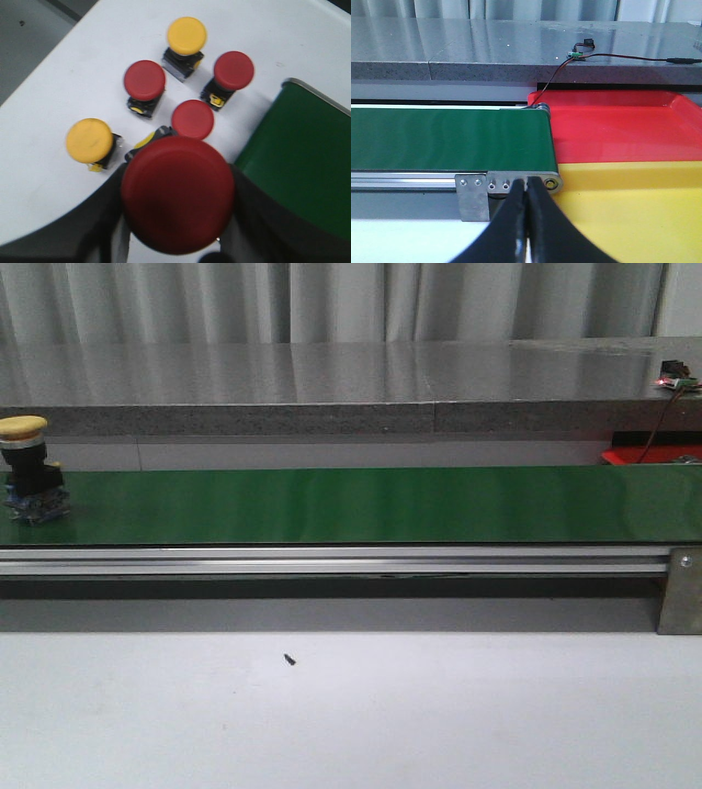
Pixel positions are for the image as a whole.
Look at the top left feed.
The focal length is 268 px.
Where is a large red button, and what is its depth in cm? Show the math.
Pixel: (177, 192)
Opposite edges: (121, 185), (231, 205)
Apparent size = sqrt((231 - 121)**2 + (205 - 185)**2) = 112 px
Physical size ~ 4.0 cm
Distance = focal length * physical size / apparent size = 268 * 4.0 / 112 = 9.6 cm
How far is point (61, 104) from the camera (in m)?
0.305
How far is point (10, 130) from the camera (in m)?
0.295
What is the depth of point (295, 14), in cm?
35.0
